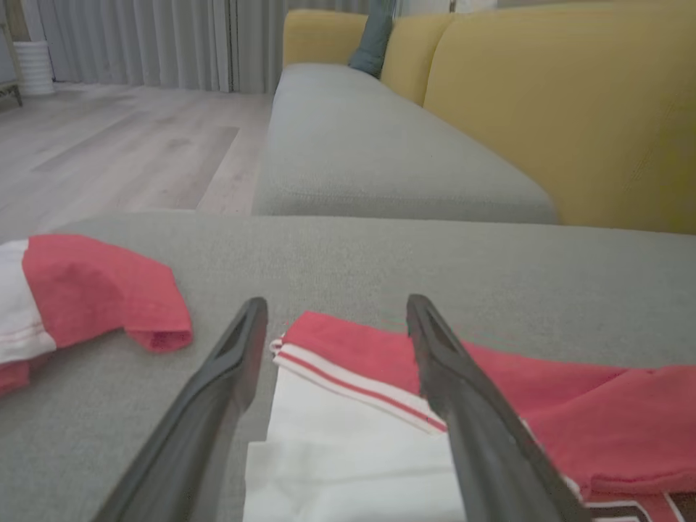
quick q: point [6, 72] under 1 meter from the cam?
Options: No | Yes
No
From the viewpoint of this shot, is the garment at [632, 420] under 0.1 meters away?
Options: Yes | No
No
What's the spatial distance between point [236, 40] and the garment at [632, 420]?
Options: 3.847 meters | 0.911 meters | 1.872 meters
3.847 meters
From this vantage point, how far off is point [230, 207]?
Options: 0.599 meters | 1.272 meters | 0.282 meters | 0.133 meters
1.272 meters
how far away is point [577, 156] from the camera in this shot
Options: 0.689 meters | 1.251 meters
0.689 meters
Depth check: which is nearer the camera, point [570, 292] or point [236, 40]?
Options: point [236, 40] | point [570, 292]
point [570, 292]
Using depth, how far is point [6, 72] from point [37, 399]?
Options: 3.058 meters | 1.784 meters | 5.243 meters
3.058 meters
